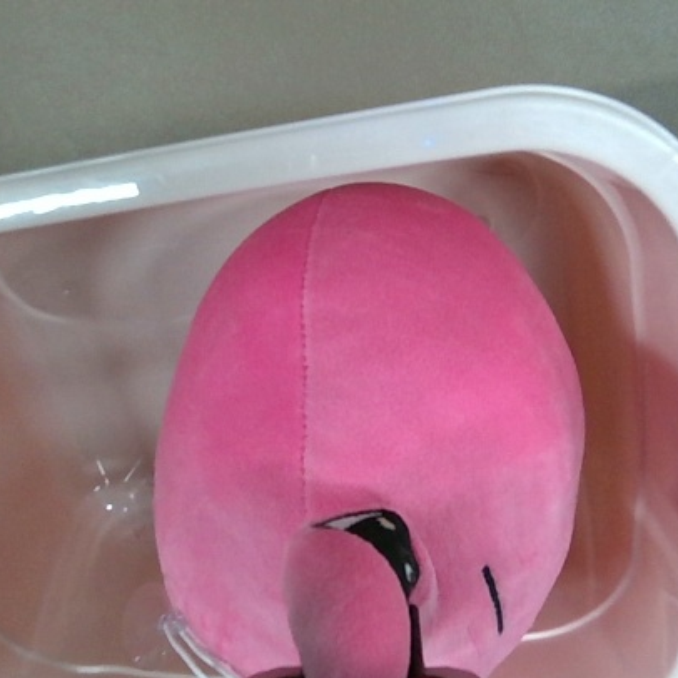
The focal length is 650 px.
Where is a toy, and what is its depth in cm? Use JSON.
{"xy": [369, 450], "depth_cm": 15.7}
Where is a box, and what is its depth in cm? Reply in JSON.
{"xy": [35, 293], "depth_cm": 30.5}
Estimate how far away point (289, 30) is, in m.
0.259
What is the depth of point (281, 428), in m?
0.161
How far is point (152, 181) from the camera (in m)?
0.159
